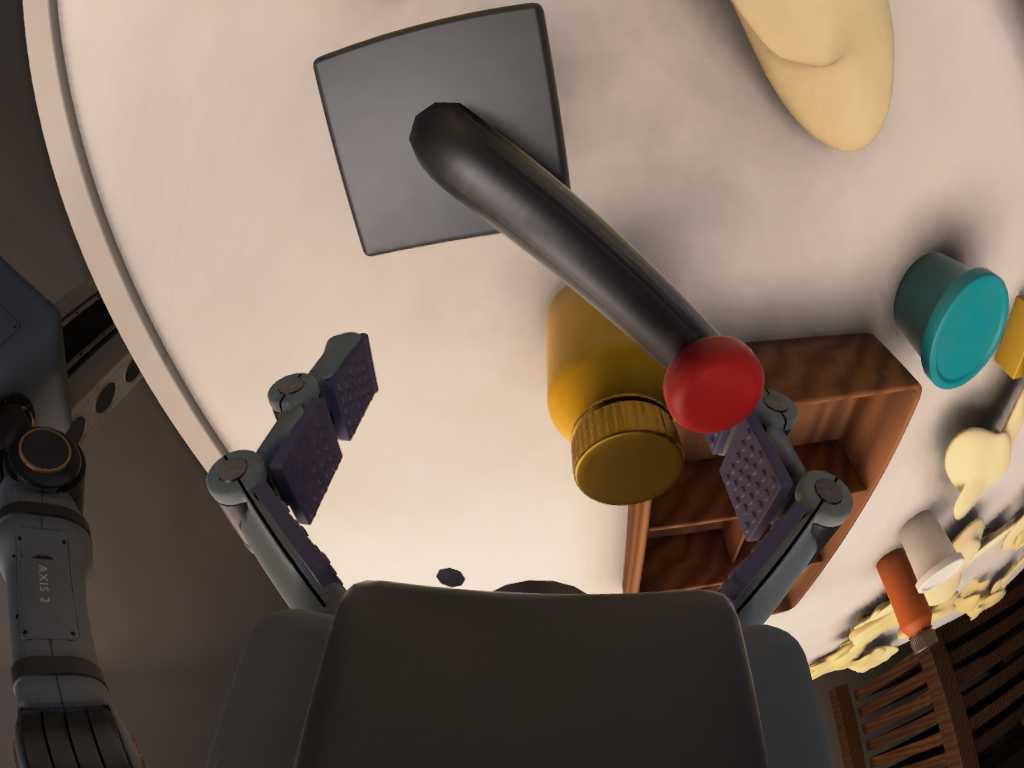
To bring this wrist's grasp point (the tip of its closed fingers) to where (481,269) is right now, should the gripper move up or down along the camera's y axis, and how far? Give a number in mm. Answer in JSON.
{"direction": "up", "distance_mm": 48}

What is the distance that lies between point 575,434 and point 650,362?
0.117 ft

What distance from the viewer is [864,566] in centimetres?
37.3

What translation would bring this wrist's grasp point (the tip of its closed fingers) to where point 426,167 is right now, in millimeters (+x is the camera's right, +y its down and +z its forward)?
(-24, -37, -61)

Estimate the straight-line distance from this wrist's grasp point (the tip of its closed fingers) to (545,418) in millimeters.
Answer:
117

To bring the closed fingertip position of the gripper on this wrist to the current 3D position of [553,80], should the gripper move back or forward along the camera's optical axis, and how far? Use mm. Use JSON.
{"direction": "back", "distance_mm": 67}

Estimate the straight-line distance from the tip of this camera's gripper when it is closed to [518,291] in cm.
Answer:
7.7

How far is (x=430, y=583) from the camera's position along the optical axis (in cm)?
38.6

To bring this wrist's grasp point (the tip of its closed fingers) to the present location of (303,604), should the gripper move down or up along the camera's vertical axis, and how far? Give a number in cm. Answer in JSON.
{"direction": "down", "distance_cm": 4.6}

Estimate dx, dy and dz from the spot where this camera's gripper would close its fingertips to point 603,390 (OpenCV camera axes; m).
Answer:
(0.023, 0.008, 0.003)

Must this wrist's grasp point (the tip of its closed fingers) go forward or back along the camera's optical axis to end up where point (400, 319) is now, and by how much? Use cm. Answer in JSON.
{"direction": "forward", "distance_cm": 7.9}

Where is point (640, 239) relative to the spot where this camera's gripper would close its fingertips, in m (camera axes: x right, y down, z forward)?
(0.051, -0.060, 0.047)

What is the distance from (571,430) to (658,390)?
3.4 cm

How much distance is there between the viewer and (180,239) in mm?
191

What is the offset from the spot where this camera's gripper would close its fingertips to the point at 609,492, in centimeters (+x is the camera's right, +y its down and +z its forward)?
(2.5, 4.2, -0.1)

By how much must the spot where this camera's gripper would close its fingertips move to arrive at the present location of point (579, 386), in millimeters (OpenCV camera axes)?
(16, 7, 8)

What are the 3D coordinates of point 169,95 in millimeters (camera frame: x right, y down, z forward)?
(-175, -148, 141)

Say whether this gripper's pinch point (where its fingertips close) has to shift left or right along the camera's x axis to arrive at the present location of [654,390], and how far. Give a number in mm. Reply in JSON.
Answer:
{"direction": "right", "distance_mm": 41}

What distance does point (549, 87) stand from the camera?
7.3 centimetres

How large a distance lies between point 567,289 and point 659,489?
0.099 meters
